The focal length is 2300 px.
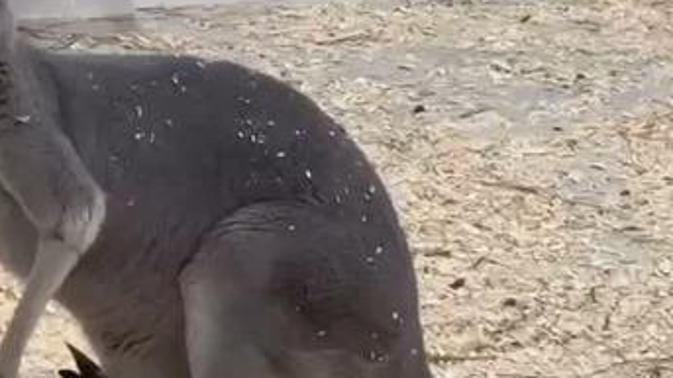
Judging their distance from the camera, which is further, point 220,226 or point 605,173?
point 605,173

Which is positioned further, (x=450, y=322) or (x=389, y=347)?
(x=450, y=322)

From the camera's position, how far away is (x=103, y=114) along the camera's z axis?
3314 mm

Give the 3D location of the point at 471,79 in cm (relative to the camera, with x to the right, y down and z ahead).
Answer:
(37, -30, 633)

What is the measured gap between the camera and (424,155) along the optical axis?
5609 millimetres

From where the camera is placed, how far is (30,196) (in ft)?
10.4

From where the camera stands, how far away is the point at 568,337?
4.56 m

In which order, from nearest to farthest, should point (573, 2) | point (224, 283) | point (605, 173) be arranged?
point (224, 283), point (605, 173), point (573, 2)

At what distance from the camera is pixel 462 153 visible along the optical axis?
18.5 feet

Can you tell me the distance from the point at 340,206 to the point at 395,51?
3.39 meters

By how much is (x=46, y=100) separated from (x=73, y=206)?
0.19 metres

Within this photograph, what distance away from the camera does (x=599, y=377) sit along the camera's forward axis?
14.3ft

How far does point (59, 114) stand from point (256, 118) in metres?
0.29

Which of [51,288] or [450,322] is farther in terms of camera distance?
[450,322]

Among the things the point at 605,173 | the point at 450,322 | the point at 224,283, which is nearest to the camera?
the point at 224,283

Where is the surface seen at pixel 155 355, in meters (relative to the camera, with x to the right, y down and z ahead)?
(-0.26, 0.24, 3.31)

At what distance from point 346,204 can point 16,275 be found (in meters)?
0.49

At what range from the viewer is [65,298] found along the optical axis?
3352 millimetres

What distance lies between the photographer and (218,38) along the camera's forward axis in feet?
22.4

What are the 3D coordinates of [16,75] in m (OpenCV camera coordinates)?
(-0.45, -0.16, 3.22)

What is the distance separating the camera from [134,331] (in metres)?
3.31

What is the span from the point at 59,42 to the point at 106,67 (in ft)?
11.1

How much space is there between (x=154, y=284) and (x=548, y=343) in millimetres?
1458
